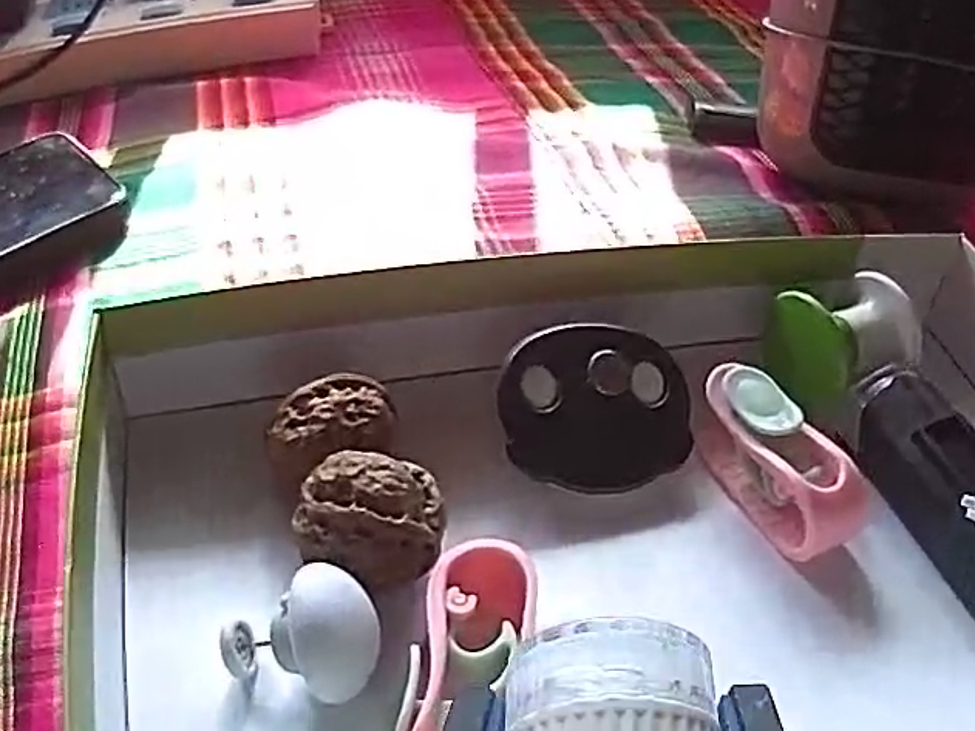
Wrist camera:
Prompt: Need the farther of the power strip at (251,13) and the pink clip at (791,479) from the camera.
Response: The power strip

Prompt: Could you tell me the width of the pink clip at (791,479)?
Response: ~2.6cm

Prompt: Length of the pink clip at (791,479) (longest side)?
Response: ~5.0cm

